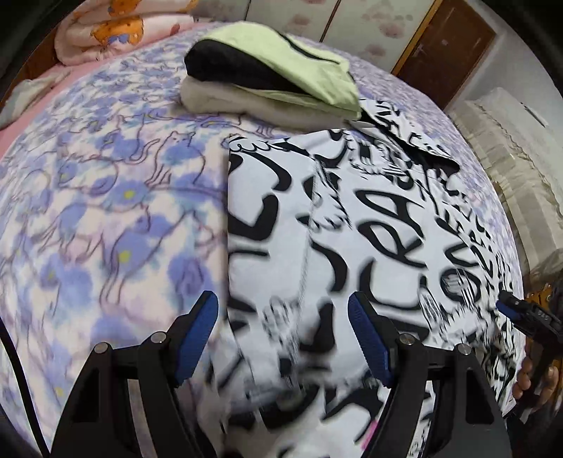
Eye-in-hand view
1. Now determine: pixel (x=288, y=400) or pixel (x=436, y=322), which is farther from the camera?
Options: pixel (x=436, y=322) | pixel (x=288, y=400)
pixel (x=436, y=322)
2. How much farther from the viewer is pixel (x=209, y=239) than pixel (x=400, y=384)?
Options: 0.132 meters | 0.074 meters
0.132 meters
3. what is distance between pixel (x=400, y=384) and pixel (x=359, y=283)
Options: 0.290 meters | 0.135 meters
0.135 meters
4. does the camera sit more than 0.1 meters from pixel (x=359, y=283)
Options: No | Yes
Yes
